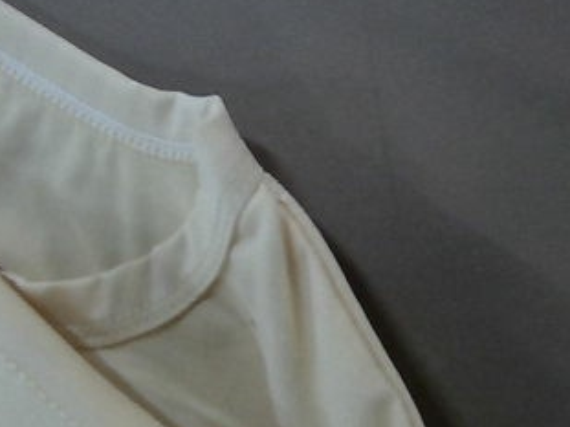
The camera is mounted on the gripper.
Of the point at (528, 96) and the point at (87, 182), the lower depth value goes to the point at (528, 96).
The depth of the point at (475, 343) is 190mm.
The image puts the point at (193, 268) at a depth of 211mm.
Looking through the camera, the point at (422, 30) is about 196mm away.
In this image, the depth of the point at (484, 345) is roughly 190mm.
The point at (372, 10) sits 200mm from the camera.
